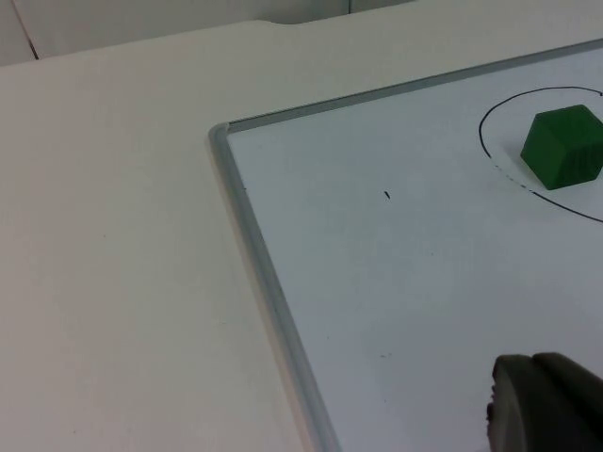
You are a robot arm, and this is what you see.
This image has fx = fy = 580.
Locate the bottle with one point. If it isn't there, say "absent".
absent

How far does the camera sit from the point at [223, 113]? Reply in plain English.
I'd estimate 61 centimetres.

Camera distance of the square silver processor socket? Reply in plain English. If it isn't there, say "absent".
absent

Locate a green cube and estimate the distance from the camera (centimeters). If it isn't there, say "absent".
[563, 148], 49 centimetres

